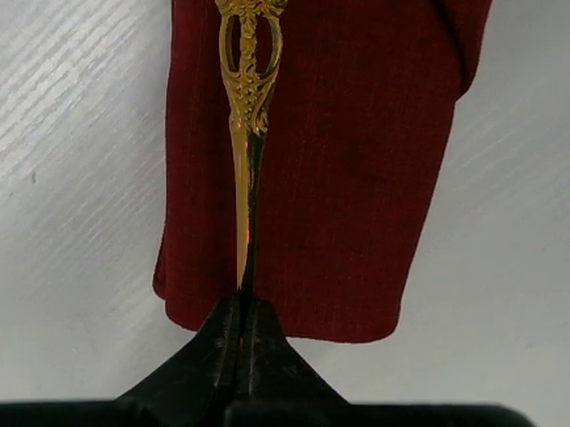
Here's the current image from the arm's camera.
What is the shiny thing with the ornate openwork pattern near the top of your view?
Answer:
Apparently a decorative cutlery handle
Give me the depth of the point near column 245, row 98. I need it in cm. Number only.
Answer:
12.4
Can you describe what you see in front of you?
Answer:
A dark red folded cloth lies on a pale, grained surface. An ornate gold object that looks like a piece of cutlery runs down over the cloth to the tips of my dark gripper fingers.
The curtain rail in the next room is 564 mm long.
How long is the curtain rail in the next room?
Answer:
The curtain rail is 564 mm long.
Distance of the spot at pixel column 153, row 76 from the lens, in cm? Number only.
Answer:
15.9
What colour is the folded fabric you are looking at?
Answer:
The fabric is dark red.
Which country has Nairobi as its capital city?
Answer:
Kenya
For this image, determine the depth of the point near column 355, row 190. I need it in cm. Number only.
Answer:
15.6
